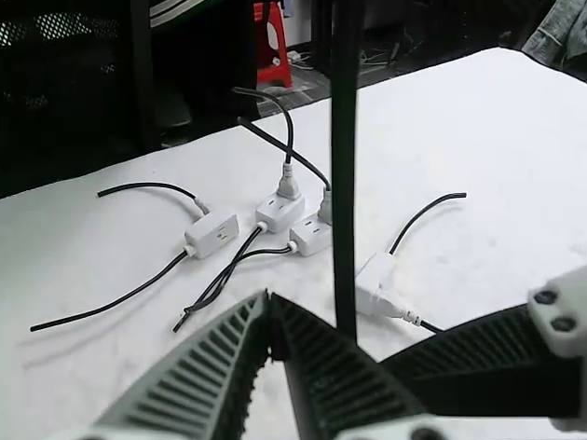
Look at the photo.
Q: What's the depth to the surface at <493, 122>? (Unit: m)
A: approx. 0.50m
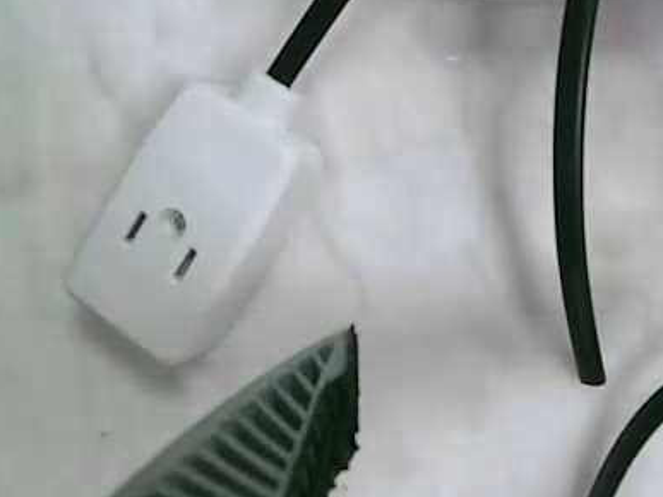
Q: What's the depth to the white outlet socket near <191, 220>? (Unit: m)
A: approx. 0.13m
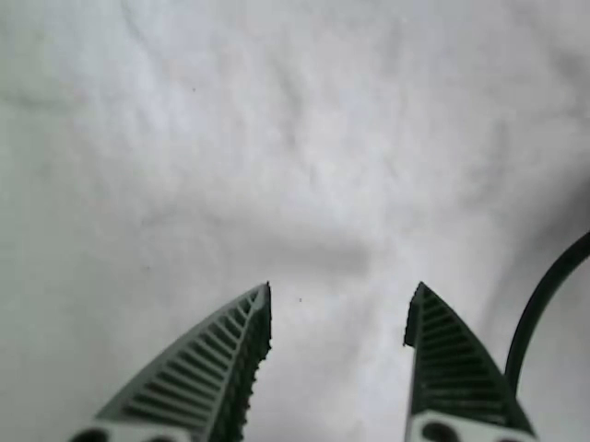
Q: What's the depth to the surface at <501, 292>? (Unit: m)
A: approx. 0.13m
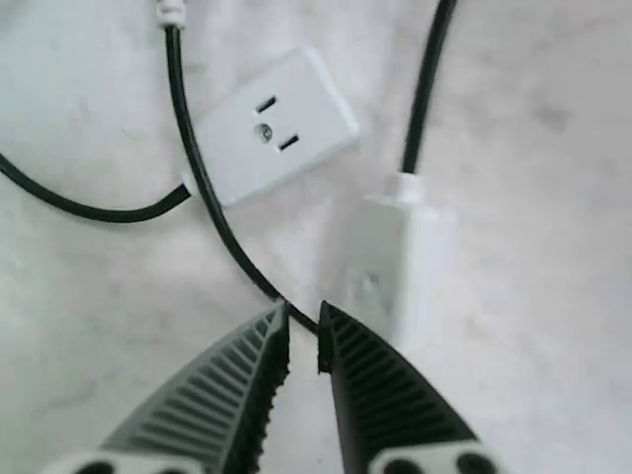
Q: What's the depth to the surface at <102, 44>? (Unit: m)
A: approx. 0.13m
